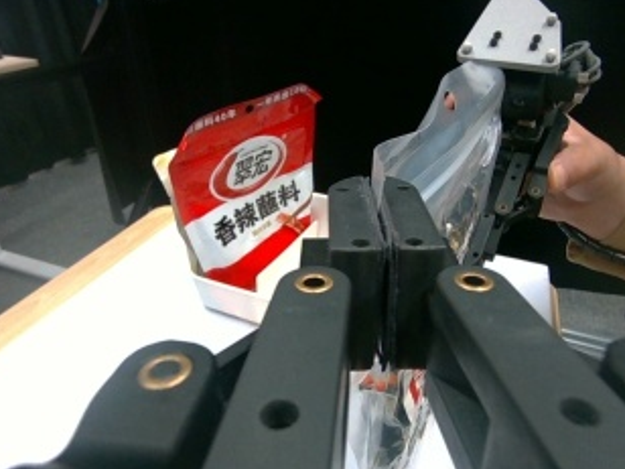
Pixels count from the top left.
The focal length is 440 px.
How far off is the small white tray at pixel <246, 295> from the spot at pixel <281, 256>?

5.9 centimetres

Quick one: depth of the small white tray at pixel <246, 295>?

42.6 centimetres

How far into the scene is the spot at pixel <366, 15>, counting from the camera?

102.4 centimetres

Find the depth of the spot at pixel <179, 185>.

38.0 centimetres

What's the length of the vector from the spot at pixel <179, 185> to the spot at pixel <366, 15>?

83.5 centimetres

